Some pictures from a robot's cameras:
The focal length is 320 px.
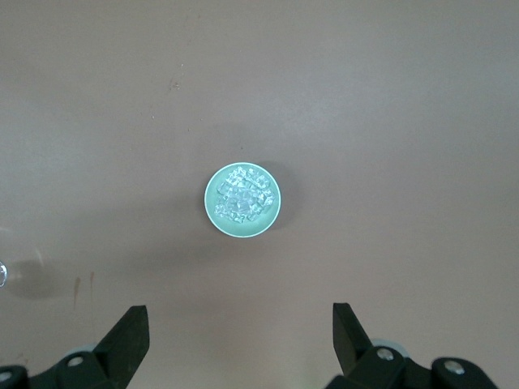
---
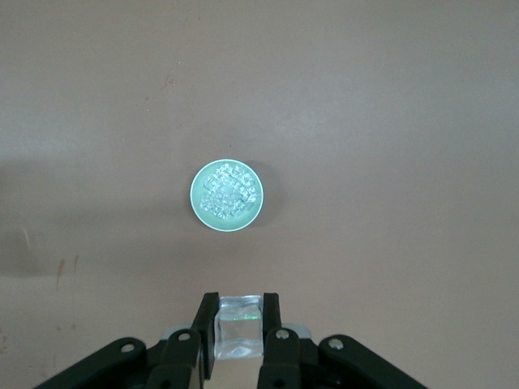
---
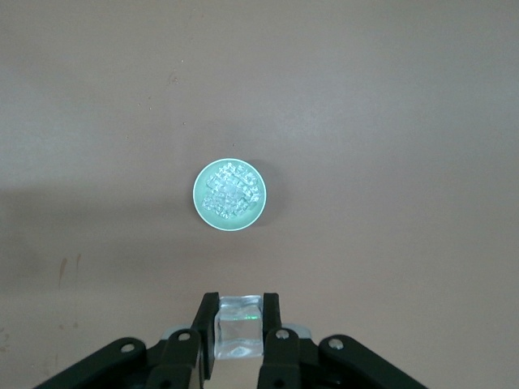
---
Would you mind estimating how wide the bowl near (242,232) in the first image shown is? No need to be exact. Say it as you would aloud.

Fourteen centimetres

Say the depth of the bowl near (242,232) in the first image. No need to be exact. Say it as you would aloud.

Fifty-eight centimetres

